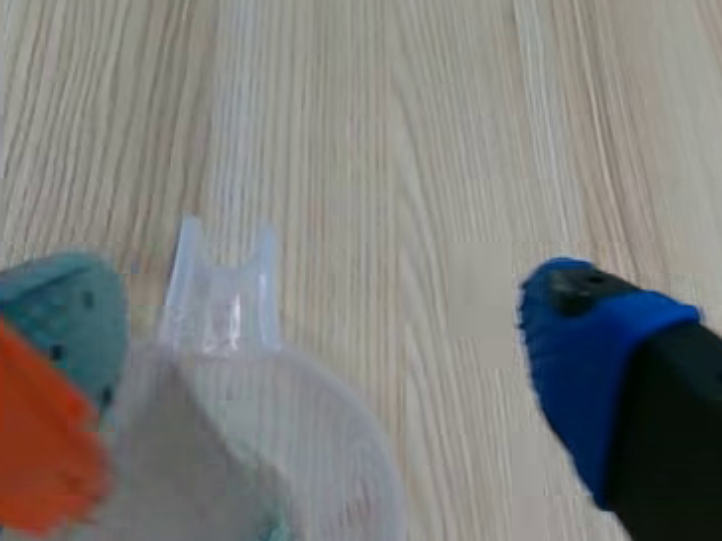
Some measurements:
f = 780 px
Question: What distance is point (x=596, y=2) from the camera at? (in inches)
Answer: approximately 15.8 in

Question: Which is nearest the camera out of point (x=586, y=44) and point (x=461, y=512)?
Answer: point (x=461, y=512)

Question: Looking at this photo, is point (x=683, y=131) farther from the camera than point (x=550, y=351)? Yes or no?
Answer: yes

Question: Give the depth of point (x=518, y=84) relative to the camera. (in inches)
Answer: approximately 14.5 in

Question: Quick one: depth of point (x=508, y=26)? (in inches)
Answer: approximately 15.0 in

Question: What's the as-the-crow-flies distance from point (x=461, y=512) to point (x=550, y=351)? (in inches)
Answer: approximately 7.2 in

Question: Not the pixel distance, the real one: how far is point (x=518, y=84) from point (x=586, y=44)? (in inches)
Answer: approximately 1.9 in

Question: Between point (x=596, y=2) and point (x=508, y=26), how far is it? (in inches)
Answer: approximately 2.2 in

